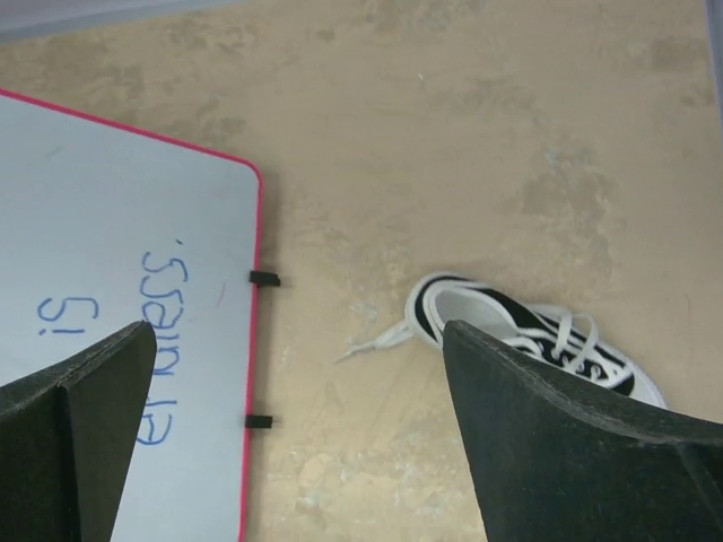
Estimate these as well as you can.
1. If a robot misplaced the shoe seen at x=447, y=298 onto the small black clip seen at x=262, y=277's location, which direction in the image fixes it, left or right?
right
2. Were the shoe seen at x=447, y=298 and the small black clip seen at x=262, y=277 swapped, would the camera then see the shoe seen at x=447, y=298 to the left or right of the small black clip seen at x=262, y=277?
left
